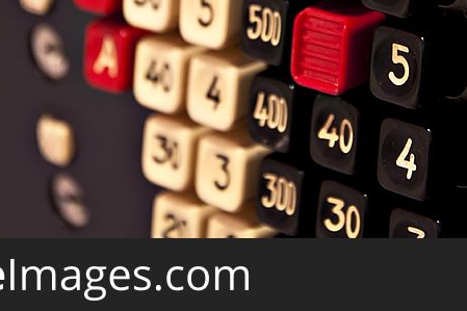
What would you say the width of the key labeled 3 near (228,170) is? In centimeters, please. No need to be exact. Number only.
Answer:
1
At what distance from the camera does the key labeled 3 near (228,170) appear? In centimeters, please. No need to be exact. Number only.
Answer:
35
